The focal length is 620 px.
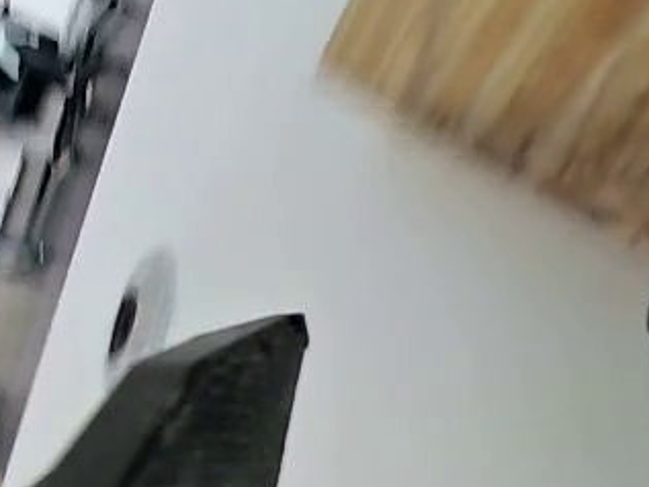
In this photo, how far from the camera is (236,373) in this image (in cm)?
7.8

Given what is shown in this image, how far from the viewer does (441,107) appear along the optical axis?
130mm

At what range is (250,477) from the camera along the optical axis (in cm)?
8.0

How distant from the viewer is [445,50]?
0.453 ft

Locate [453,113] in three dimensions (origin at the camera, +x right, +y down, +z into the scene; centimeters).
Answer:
(2.6, -2.6, 12.6)

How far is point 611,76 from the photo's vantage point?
0.292 feet

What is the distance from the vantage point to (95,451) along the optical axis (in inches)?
2.45

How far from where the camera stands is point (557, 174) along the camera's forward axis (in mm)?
91

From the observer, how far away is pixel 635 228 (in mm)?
77

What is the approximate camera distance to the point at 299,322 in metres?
0.097

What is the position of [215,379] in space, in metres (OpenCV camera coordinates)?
(-0.012, 0.016, 0.072)
